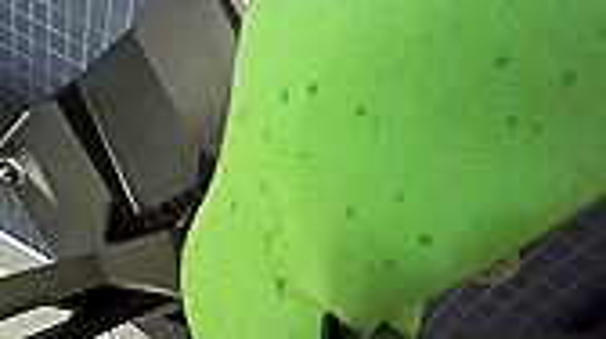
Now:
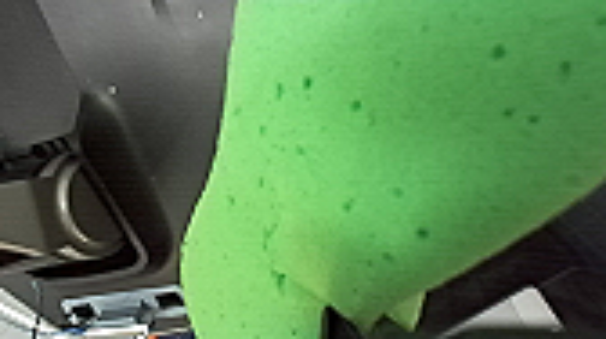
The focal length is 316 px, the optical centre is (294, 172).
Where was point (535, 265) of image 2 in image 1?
out of view
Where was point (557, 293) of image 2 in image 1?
out of view
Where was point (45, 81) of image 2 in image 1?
[170, 146]
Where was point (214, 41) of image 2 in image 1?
hidden
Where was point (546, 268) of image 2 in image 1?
out of view
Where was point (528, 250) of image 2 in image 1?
out of view
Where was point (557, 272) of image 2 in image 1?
out of view
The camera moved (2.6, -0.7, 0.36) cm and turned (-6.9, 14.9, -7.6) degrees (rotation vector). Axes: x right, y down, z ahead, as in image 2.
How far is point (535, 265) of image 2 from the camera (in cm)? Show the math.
Match in image 1: out of view, so can't triangulate
Depth ≈ 50.9 cm
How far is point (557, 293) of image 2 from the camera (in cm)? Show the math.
Match in image 1: out of view, so can't triangulate
Depth ≈ 45.9 cm
